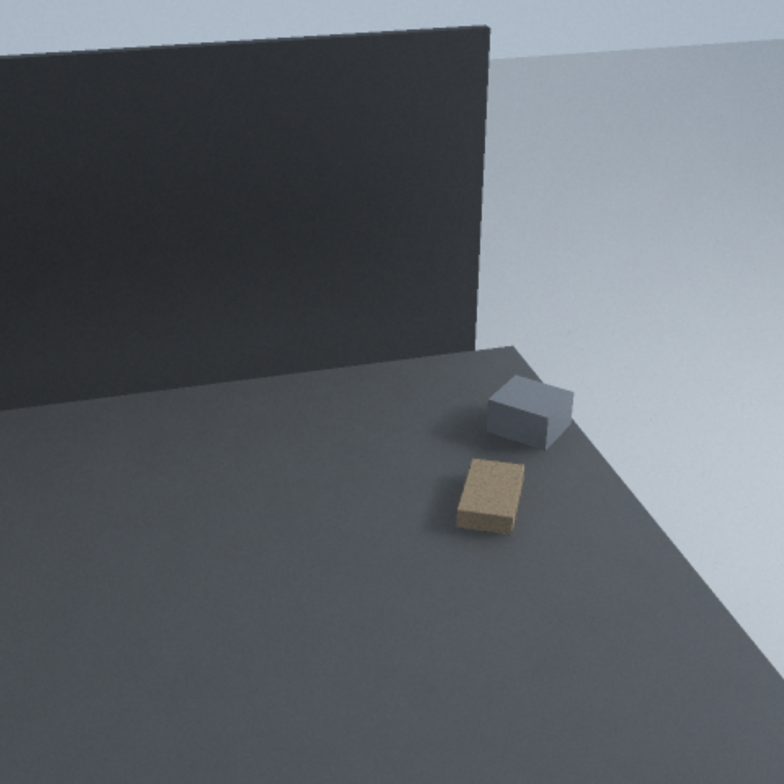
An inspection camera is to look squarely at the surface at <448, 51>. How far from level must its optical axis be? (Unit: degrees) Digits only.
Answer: 0
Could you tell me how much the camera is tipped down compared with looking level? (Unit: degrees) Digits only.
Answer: 30
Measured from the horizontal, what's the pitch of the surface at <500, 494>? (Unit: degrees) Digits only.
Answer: 0
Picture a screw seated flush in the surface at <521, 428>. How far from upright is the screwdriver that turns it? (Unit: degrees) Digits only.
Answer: 90
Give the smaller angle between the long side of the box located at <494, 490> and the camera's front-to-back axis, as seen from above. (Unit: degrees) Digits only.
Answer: 13
